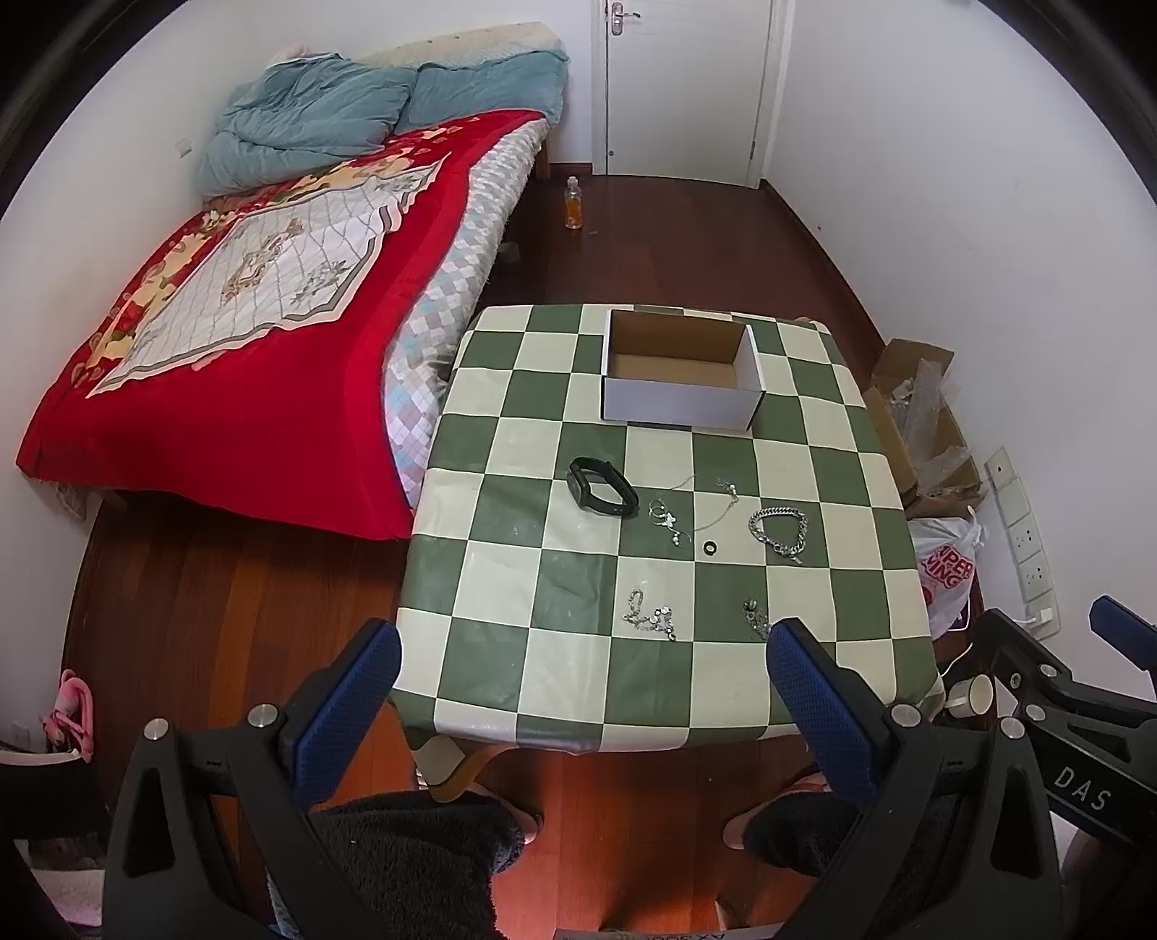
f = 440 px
[INFO] gripper opening for the black smartwatch (mm): 74
[INFO] the red cover depth value (mm): 526
[INFO] closer one (the cardboard box seen at (669, 370), the black smartwatch): black smartwatch
